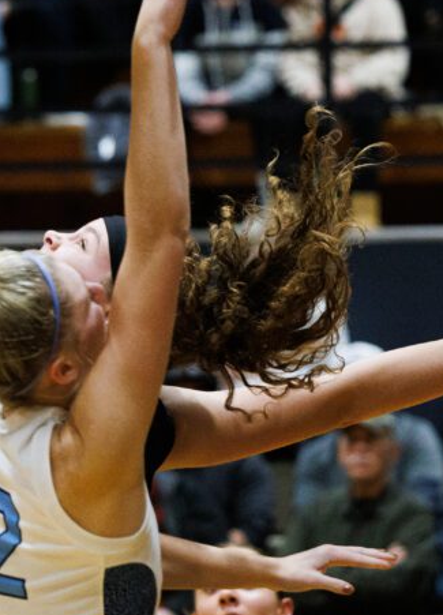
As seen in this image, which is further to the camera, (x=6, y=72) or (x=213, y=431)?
(x=6, y=72)

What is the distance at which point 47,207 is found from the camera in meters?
17.0

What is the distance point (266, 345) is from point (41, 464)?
830 mm

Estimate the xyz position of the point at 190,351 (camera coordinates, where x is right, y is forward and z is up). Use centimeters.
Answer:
(-5, 617, -7)

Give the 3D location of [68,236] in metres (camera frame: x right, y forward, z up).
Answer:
(-0.23, 5.82, 0.10)

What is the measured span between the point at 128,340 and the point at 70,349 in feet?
0.58

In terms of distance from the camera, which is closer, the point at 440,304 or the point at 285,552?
the point at 285,552

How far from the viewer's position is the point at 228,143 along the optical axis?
16.7m

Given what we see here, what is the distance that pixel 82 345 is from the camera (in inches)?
217

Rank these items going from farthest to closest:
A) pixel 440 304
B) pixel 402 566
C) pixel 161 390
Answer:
pixel 440 304 > pixel 402 566 > pixel 161 390

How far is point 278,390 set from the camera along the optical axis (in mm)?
6156

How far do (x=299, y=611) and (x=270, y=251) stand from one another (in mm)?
6259

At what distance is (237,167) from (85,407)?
10101 millimetres

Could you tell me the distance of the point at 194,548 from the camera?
6423 mm

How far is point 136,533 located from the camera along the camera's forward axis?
216 inches

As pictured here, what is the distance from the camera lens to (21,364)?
541 centimetres

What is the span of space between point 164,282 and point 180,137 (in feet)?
0.68

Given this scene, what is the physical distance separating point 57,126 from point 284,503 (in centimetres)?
307

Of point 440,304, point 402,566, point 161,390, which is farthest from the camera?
point 440,304

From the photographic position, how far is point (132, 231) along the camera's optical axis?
5320mm

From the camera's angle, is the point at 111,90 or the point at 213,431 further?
the point at 111,90

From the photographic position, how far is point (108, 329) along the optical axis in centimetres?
550

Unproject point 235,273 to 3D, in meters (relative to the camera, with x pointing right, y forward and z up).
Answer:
(0.02, 6.16, 0.05)
